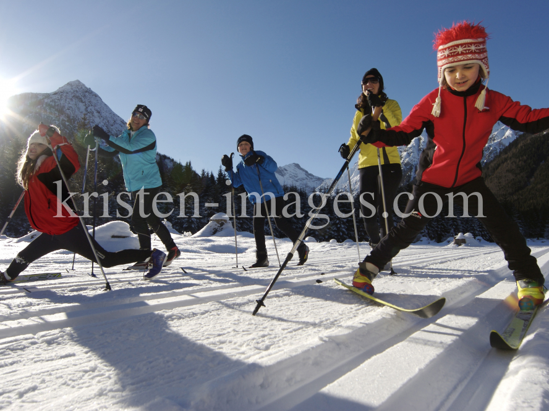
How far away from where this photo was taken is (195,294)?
6.27 ft

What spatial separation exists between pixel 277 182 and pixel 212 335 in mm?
3191

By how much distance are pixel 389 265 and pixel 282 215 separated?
1.59m

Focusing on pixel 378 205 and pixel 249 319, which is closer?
pixel 249 319

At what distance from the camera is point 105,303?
5.71ft

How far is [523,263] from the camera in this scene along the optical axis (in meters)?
1.76

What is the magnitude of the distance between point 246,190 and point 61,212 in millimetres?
2473

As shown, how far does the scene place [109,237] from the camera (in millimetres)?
8201

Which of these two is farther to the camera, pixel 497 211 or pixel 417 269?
pixel 417 269

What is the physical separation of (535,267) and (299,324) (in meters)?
1.48

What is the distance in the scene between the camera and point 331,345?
1027 millimetres

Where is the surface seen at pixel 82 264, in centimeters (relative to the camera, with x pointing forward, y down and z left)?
(466, 96, 312)

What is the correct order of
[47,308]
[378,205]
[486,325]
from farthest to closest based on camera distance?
[378,205]
[47,308]
[486,325]

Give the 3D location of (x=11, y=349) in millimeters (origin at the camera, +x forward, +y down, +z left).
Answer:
(1052, 531, 968)

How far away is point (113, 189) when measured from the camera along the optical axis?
43192 millimetres

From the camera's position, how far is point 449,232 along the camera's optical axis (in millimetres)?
45803

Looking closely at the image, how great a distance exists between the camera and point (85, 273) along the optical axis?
134 inches

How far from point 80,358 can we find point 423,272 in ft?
10.2

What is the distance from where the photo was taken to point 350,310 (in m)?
1.57

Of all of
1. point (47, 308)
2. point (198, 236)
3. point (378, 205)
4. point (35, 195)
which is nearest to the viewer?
point (47, 308)

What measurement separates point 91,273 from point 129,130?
1855 millimetres

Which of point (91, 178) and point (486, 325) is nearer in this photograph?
point (486, 325)

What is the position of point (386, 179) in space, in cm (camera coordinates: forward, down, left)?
(320, -28, -123)
